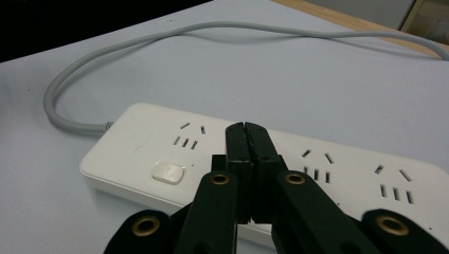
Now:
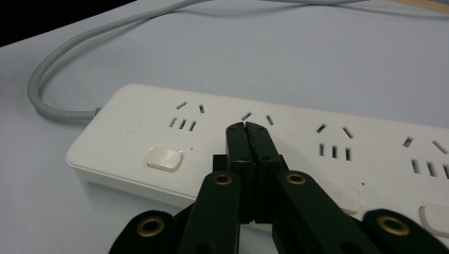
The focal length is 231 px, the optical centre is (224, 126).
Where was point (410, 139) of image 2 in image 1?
[381, 166]
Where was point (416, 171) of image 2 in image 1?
[384, 195]
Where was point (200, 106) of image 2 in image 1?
[202, 127]
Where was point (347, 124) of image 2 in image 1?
[329, 151]
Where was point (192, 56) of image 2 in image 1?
[195, 78]
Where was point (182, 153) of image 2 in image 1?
[184, 169]
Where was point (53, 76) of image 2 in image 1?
[66, 89]
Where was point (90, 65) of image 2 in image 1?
[101, 80]
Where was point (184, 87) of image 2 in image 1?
[187, 107]
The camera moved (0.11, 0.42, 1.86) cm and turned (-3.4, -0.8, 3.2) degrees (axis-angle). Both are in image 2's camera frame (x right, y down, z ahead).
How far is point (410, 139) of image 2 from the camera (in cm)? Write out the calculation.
In image 1: (381, 166)
Lens distortion: small
Corrected for the turn = (381, 166) rotated by (3.4, 0.8, -3.2) degrees = (386, 143)
Shift in x = 386 - 410 = -24 px
Pixels from centre = 386 - 224 = 162 px
Depth = (focal length * move right - pixels from centre * move ahead) / shift = (231 * 0.11 - 162 * 1.86) / (-24) = (25.41 - 301.32) / (-24) = -275.91 / (-24) = 11.5 cm
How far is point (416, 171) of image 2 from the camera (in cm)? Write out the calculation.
In image 1: (384, 195)
Lens distortion: small
Corrected for the turn = (384, 195) rotated by (3.4, 0.8, -3.2) degrees = (390, 172)
Shift in x = 390 - 416 = -26 px
Pixels from centre = 390 - 224 = 166 px
Depth = (focal length * move right - pixels from centre * move ahead) / shift = (231 * 0.11 - 166 * 1.86) / (-26) = (25.41 - 308.76) / (-26) = -283.35 / (-26) = 10.9 cm
